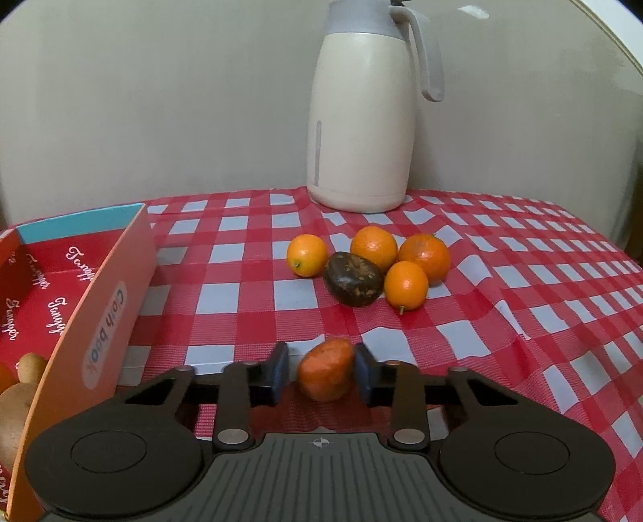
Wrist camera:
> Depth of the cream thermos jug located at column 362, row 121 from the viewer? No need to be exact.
About 278 mm.
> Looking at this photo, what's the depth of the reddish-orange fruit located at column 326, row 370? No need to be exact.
About 134 mm.
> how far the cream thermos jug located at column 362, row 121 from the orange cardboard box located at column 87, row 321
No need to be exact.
About 292 mm.
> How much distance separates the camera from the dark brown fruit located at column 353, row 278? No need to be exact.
About 198 mm.
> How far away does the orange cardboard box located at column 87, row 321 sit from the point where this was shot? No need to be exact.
About 112 mm.
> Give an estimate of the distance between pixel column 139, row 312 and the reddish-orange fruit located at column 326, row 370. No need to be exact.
About 146 mm.
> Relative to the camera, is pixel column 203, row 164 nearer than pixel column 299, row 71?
No.
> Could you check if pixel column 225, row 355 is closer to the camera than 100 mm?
No.
